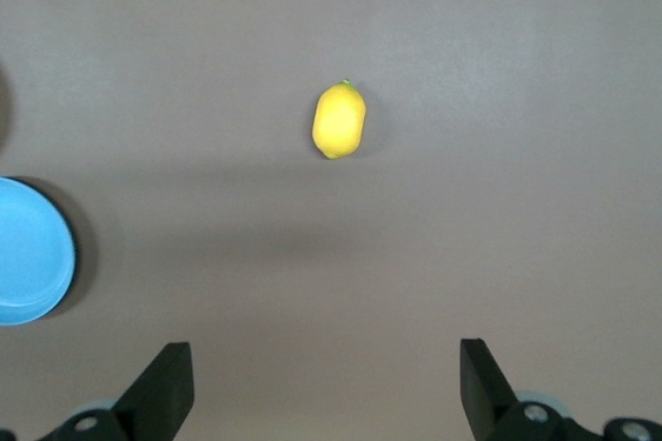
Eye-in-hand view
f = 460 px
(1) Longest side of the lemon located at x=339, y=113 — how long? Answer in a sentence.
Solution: The estimated length of the lemon located at x=339, y=113 is 9.4 cm.
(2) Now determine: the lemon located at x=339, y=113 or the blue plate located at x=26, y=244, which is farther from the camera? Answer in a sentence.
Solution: Between the lemon located at x=339, y=113 and the blue plate located at x=26, y=244, the greater distance from the camera belongs to the blue plate.
